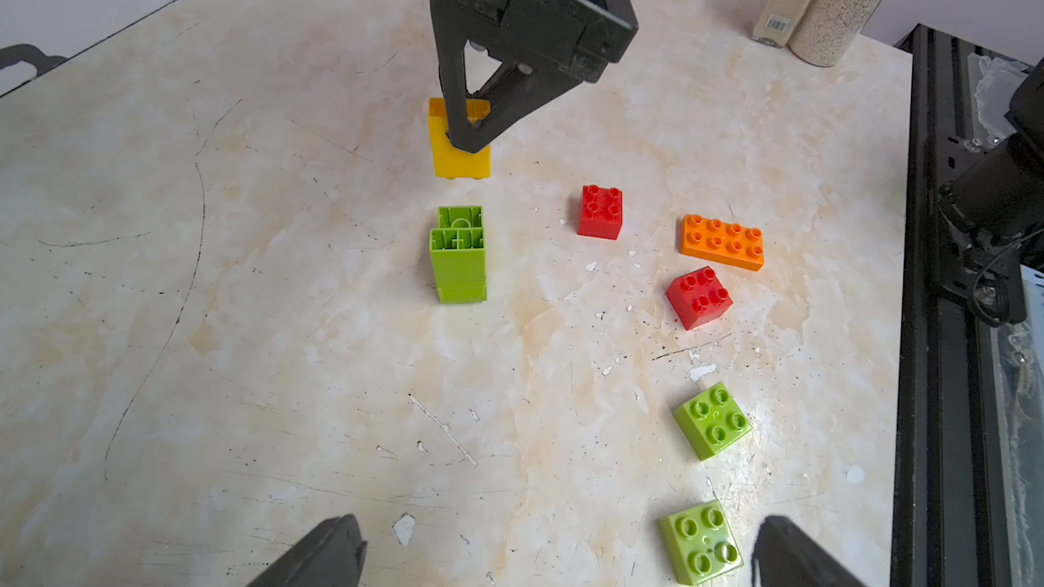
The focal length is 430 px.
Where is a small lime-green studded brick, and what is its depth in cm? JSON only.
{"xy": [704, 551], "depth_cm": 22.4}
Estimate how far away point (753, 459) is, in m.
0.27
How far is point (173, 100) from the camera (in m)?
0.35
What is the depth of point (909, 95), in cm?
47.7
